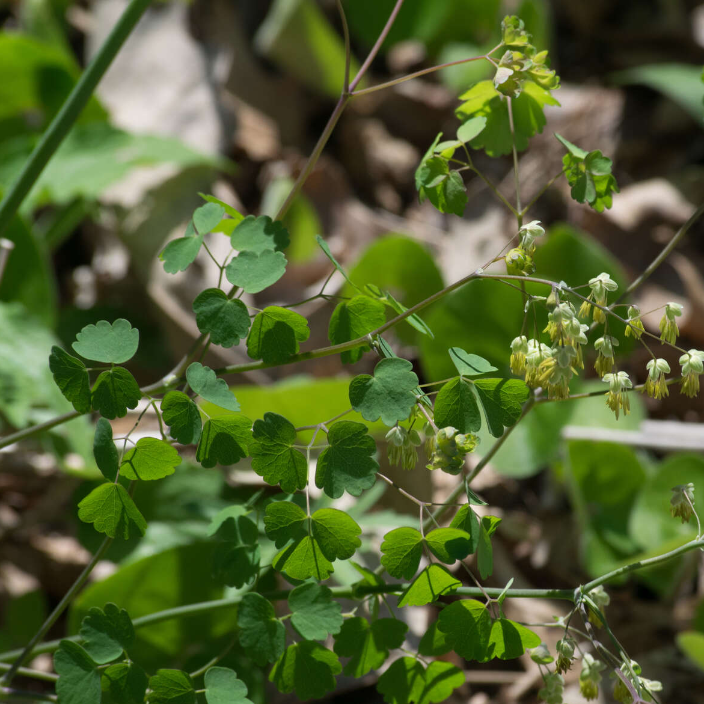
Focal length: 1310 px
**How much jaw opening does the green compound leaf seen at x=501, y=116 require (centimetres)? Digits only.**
3.0

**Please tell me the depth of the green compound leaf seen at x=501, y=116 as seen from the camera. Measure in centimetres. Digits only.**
38.4

